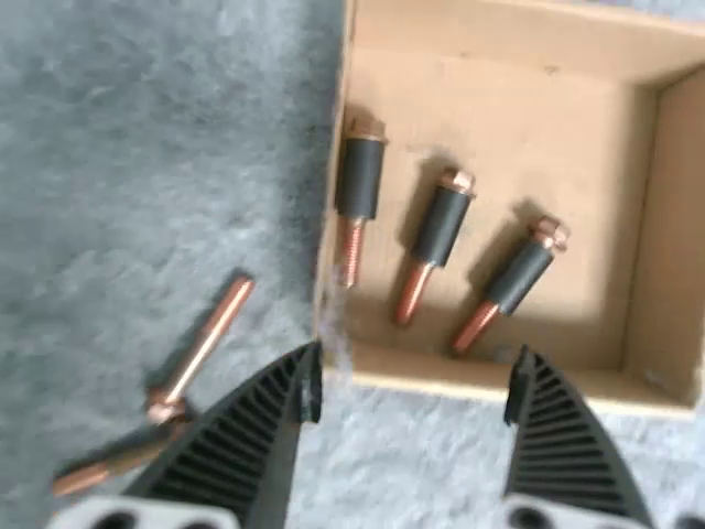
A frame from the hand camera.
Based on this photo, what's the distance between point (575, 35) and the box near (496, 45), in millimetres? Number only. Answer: 32
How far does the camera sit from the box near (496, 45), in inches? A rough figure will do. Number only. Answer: 8
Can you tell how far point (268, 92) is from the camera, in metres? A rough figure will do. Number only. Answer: 0.23
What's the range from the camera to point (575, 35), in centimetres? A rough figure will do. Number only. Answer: 20
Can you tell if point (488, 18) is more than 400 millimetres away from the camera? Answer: no
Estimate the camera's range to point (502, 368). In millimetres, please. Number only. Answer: 221
